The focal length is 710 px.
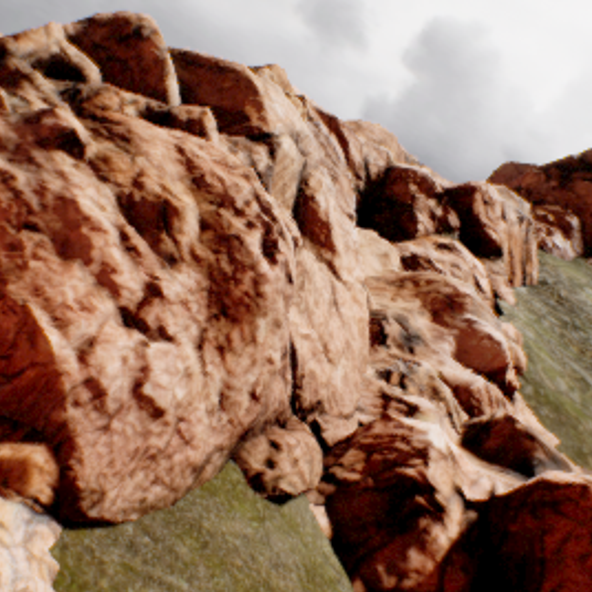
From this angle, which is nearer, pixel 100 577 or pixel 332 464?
pixel 100 577

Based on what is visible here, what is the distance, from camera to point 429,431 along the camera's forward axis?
15128 mm

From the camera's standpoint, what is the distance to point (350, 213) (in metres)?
26.2

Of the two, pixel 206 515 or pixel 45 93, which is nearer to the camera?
pixel 206 515

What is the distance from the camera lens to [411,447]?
14663 millimetres

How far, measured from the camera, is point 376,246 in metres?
32.8

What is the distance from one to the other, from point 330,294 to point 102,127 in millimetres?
7181

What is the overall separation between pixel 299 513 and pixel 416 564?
2.26m

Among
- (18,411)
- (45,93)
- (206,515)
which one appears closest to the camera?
(18,411)

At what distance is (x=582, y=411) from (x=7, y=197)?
27.5 meters

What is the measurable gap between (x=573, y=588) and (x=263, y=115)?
41.5 feet

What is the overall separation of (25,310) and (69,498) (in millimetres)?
2742

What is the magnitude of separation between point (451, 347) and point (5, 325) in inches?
728

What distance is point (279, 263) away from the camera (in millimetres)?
13187

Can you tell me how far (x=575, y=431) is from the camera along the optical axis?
29890 mm

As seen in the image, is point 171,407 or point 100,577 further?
point 171,407

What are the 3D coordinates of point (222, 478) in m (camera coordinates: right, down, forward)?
(-1.22, 3.08, 11.99)

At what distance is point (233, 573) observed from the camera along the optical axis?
10.4 m

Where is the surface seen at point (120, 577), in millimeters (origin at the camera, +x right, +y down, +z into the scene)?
(-2321, 3764, 9530)

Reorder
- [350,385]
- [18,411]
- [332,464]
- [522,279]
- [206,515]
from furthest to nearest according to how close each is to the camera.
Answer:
[522,279], [350,385], [332,464], [206,515], [18,411]

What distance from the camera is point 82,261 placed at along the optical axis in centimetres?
1121

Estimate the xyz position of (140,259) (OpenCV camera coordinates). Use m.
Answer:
(-2.53, -0.60, 11.77)

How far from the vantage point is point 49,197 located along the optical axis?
11.8 m
